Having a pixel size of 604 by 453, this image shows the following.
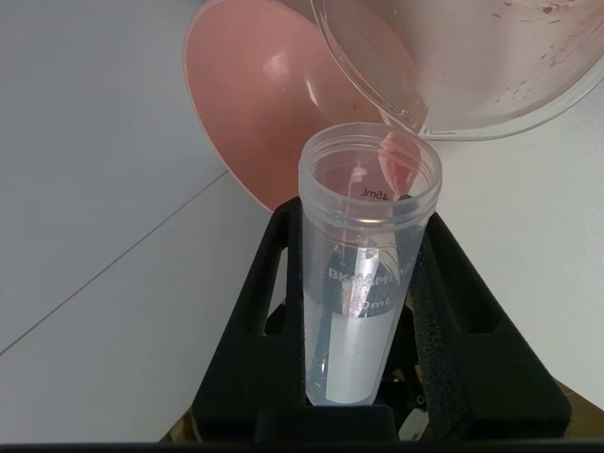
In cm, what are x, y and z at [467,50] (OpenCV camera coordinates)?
(8.6, -9.1, 20.5)

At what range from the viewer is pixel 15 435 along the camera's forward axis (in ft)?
1.314

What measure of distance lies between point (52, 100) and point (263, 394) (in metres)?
0.263

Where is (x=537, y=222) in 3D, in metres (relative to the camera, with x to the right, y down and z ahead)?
(0.146, -0.003, 0.244)

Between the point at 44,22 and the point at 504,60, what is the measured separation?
0.247 metres

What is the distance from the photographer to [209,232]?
49.1 cm

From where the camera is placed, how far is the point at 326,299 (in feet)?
0.371

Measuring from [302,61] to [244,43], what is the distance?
0.039 m

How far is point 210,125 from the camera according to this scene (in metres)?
0.271

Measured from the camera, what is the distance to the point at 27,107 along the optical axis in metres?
0.247

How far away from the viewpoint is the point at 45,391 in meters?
0.402

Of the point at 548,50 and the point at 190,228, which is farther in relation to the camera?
the point at 190,228

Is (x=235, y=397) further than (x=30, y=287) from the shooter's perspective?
No

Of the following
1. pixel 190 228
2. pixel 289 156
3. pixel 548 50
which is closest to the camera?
pixel 548 50

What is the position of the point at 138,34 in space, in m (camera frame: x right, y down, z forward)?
(-0.111, -0.130, 0.277)

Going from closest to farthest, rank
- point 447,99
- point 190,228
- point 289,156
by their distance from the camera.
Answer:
point 447,99 < point 289,156 < point 190,228

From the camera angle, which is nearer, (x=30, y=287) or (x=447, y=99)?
(x=447, y=99)

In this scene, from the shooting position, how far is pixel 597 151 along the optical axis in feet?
0.635

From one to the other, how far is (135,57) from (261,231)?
1.141 ft

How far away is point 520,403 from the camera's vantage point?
0.062 m

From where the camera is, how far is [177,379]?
652 millimetres

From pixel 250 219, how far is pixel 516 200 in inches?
14.67

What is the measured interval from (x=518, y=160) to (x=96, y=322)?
39.9 cm
